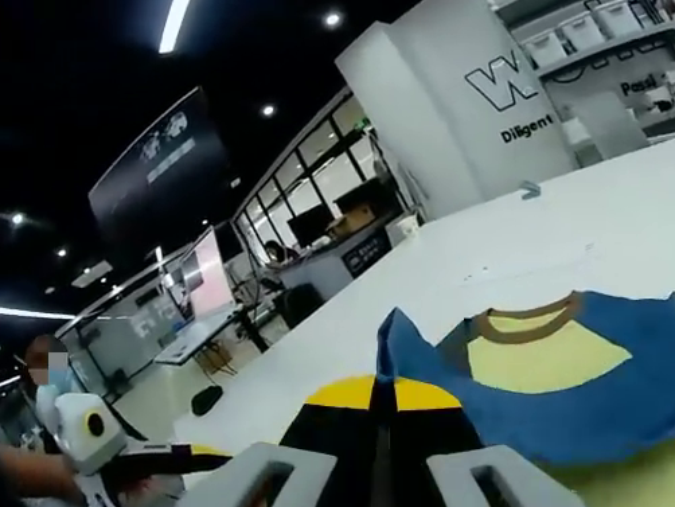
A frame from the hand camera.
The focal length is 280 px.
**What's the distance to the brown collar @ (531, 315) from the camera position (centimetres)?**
Approx. 27.7 cm

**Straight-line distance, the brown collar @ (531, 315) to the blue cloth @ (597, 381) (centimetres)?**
Approx. 14.8 cm

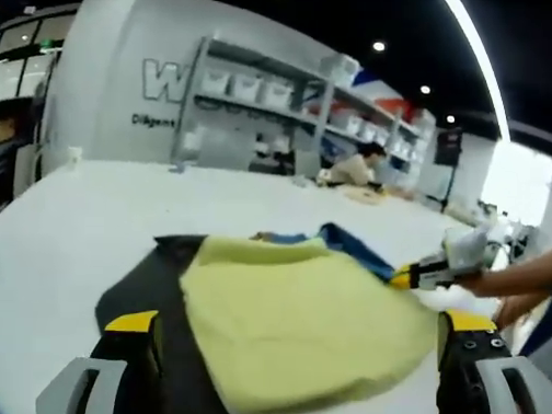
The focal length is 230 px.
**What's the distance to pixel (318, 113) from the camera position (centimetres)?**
Approx. 312.6 cm

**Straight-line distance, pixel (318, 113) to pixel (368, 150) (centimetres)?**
Approx. 141.0 cm

